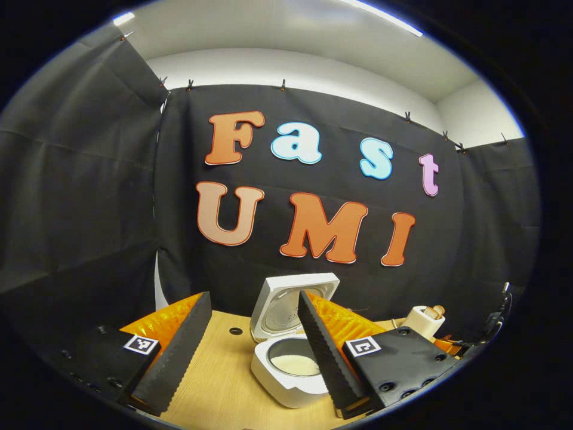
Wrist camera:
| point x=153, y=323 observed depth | 7.5 cm |
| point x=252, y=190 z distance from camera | 79.7 cm |
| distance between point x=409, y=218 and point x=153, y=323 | 104.9 cm |
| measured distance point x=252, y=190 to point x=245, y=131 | 32.6 cm |
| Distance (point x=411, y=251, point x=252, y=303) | 87.9 cm |
